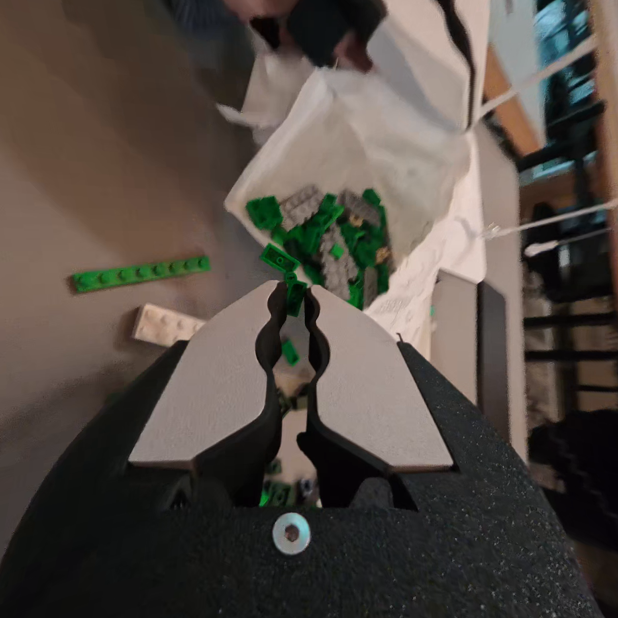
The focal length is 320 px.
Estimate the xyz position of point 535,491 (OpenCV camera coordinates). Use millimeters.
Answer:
(41, 34, 61)

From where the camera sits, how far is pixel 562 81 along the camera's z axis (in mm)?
2187

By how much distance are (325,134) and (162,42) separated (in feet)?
0.34

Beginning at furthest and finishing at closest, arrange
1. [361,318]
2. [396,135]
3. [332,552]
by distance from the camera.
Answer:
[396,135], [361,318], [332,552]

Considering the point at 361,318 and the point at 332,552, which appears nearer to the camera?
the point at 332,552

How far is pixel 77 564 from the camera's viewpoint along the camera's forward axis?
0.05m

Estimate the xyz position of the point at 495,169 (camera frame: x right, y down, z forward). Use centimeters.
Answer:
(30.0, -22.6, 53.9)

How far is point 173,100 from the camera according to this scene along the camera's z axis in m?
0.18

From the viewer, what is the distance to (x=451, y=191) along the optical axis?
0.17 metres

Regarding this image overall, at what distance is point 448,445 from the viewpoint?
6.8 centimetres

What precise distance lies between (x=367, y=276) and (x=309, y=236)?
68 millimetres

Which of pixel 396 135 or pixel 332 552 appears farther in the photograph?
pixel 396 135

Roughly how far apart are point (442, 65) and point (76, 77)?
16.2 centimetres

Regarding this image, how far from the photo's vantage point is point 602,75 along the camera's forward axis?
0.29m

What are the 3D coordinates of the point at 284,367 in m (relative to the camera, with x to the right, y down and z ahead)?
(-0.017, 0.039, 0.208)

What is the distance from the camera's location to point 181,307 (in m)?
0.17

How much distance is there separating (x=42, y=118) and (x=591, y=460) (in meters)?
1.77

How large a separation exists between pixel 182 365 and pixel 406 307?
143 millimetres

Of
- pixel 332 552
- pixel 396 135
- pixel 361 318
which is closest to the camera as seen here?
pixel 332 552

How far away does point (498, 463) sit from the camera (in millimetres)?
65

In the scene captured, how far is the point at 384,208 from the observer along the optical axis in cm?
27.3

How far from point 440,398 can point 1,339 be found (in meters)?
0.15
